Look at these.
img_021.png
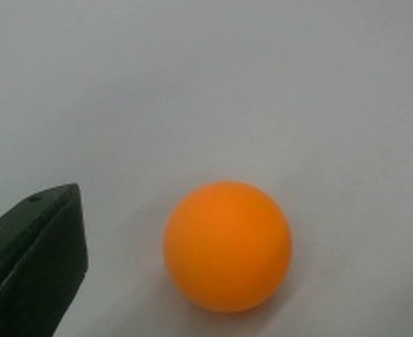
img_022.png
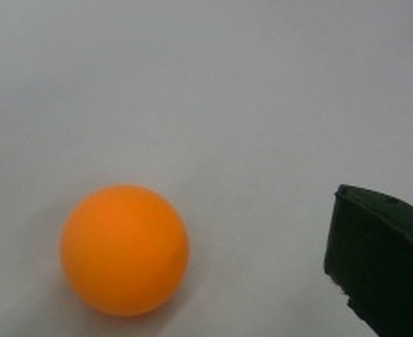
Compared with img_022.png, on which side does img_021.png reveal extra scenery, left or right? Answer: Left.
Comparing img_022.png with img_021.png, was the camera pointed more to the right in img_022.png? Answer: Yes.
